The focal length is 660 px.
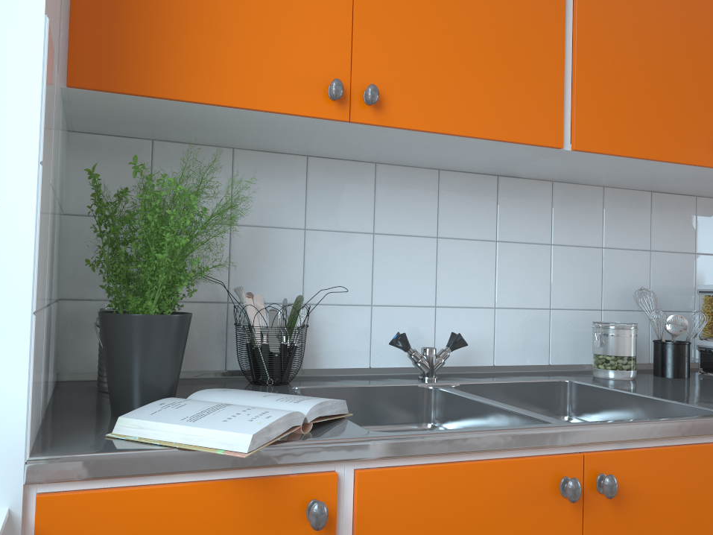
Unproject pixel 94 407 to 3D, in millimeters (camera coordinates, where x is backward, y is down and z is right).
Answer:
(-1130, 242, -450)

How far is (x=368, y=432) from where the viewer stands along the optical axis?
3.30ft

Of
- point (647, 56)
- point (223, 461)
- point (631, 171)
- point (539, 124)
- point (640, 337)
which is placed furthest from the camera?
point (640, 337)

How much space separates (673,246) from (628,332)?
51 centimetres

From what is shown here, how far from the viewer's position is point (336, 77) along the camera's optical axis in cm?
130

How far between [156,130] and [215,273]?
0.35 m

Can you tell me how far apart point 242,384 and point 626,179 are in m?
1.21

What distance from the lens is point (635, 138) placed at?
5.18 feet

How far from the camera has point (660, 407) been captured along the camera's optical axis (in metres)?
1.44

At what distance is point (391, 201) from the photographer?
1.73 metres

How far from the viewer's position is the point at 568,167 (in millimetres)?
1718

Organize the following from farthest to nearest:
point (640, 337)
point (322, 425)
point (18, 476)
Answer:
point (640, 337) > point (322, 425) > point (18, 476)

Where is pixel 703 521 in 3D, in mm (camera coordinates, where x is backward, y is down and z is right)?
(-1214, 461, 632)

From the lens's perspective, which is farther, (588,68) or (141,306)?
(588,68)

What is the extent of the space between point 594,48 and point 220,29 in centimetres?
87

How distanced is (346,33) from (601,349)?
1.06 meters

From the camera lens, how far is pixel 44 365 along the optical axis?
3.32 ft

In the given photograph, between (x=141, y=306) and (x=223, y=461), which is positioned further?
(x=141, y=306)

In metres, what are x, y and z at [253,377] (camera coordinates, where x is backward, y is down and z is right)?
(-1.44, 0.24, -0.22)

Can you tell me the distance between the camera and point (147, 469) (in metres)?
0.85

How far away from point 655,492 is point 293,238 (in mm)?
946

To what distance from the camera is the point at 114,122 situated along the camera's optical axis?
136cm

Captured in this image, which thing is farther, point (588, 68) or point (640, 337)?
point (640, 337)
